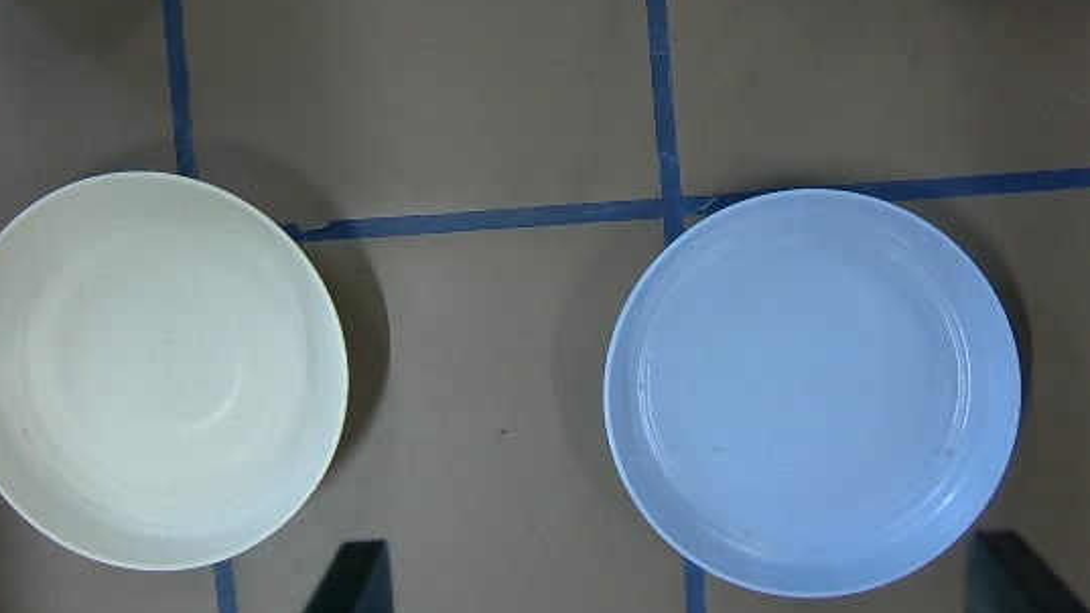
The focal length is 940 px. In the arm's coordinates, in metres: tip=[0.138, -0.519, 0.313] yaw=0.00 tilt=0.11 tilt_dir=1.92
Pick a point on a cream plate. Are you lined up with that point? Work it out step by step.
Cream plate: pixel (147, 370)
Spot straight below the gripper: (654, 330)
Gap right in the image ~ -0.260 m
Gap up in the image ~ -0.018 m
Image right, in the arm's axes = (cos(yaw), sin(yaw)) = (cos(0.00), sin(0.00)) = (1.000, 0.000)
Image up, in the arm's axes = (-sin(yaw), cos(yaw)) = (0.000, 1.000)
Move = gap right * image right + gap up * image up = -0.260 * (1.000, 0.000) + (-0.018) * (0.000, 1.000) = (-0.260, -0.018) m
Goal = tip + move = (0.138, -0.519) + (-0.260, -0.018) = (-0.122, -0.537) m
Distance to move = sqrt((-0.260)**2 + (-0.018)**2) = 0.261 m
Lined up (within 0.02 m)? 0.261 >= 0.02, so no
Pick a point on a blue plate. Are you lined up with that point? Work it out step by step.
Blue plate: pixel (810, 390)
Spot straight below the gripper: (654, 330)
Gap right in the image ~ 0.078 m
Gap up in the image ~ -0.033 m
Image right, in the arm's axes = (cos(yaw), sin(yaw)) = (cos(0.00), sin(0.00)) = (1.000, 0.000)
Image up, in the arm's axes = (-sin(yaw), cos(yaw)) = (0.000, 1.000)
Move = gap right * image right + gap up * image up = 0.078 * (1.000, 0.000) + (-0.033) * (0.000, 1.000) = (0.078, -0.033) m
Goal = tip + move = (0.138, -0.519) + (0.078, -0.033) = (0.216, -0.552) m
Distance to move = sqrt(0.078**2 + (-0.033)**2) = 0.085 m
Lined up (within 0.02 m)? 0.085 >= 0.02, so no
